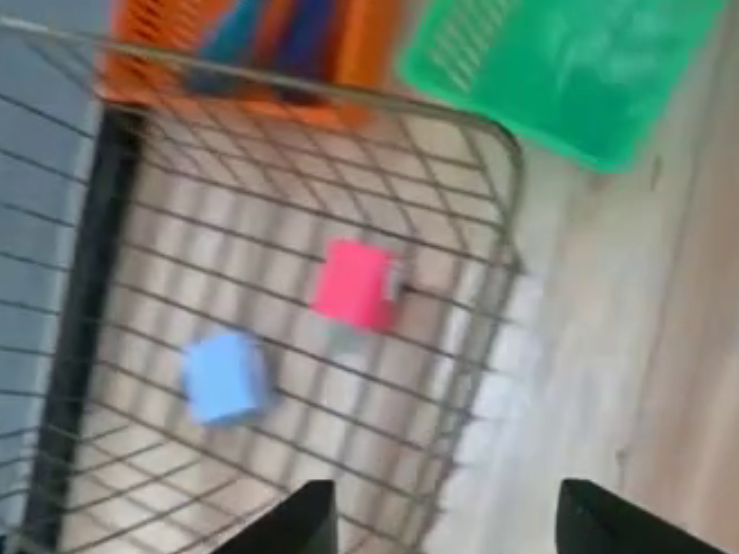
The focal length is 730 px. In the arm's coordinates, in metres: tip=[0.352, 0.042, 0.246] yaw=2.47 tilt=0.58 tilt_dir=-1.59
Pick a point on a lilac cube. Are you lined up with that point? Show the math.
Lilac cube: at (226, 377)
Spot straight below the gripper: (608, 479)
Gap right in the image: about -0.192 m
Gap up in the image: about 0.053 m
Image right, in the arm's axes = (cos(yaw), sin(yaw)) = (cos(2.47), sin(2.47)) = (-0.783, 0.622)
Image up, in the arm's axes = (-sin(yaw), cos(yaw)) = (-0.622, -0.783)
Move = gap right * image right + gap up * image up = -0.192 * (-0.783, 0.622) + 0.053 * (-0.622, -0.783) = (0.117, -0.161) m
New position = tip + move = (0.352, 0.042) + (0.117, -0.161) = (0.469, -0.119) m
Distance to move = sqrt(0.117^2 + (-0.161)^2) = 0.199 m
Lined up (within 0.02 m)? 0.199 >= 0.02, so no
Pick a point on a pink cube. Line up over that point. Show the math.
Pink cube: at (354, 284)
Spot straight below the gripper: (608, 479)
Gap right in the image: about -0.112 m
Gap up in the image: about 0.095 m
Image right, in the arm's axes = (cos(yaw), sin(yaw)) = (cos(2.47), sin(2.47)) = (-0.783, 0.622)
Image up, in the arm's axes = (-sin(yaw), cos(yaw)) = (-0.622, -0.783)
Move = gap right * image right + gap up * image up = -0.112 * (-0.783, 0.622) + 0.095 * (-0.622, -0.783) = (0.029, -0.144) m
New position = tip + move = (0.352, 0.042) + (0.029, -0.144) = (0.381, -0.102) m
Distance to move = sqrt(0.029^2 + (-0.144)^2) = 0.147 m
Lined up already (within 0.02 m)? 0.147 >= 0.02, so no
